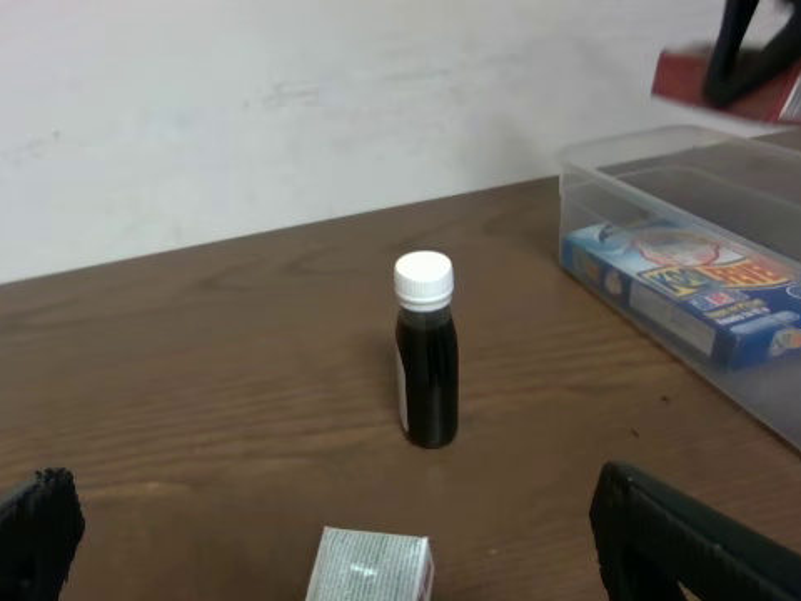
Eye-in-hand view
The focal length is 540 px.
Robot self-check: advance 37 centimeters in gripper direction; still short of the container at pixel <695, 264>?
No.

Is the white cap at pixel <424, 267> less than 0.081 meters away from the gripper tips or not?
No.

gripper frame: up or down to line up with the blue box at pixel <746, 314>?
Down.

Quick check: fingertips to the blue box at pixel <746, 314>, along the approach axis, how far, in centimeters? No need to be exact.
19 centimeters.

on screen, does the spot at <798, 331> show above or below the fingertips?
Above.

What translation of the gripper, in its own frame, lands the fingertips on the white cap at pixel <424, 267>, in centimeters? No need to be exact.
5 centimeters to the right, 3 centimeters down, 18 centimeters forward.

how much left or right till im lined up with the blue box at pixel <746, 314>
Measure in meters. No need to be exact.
0.23 meters to the right.

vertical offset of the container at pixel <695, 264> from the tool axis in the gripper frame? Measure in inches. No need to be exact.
2 inches down.

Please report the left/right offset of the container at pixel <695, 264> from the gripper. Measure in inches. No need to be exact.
9 inches to the right.

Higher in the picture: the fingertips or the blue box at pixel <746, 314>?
The blue box at pixel <746, 314>.

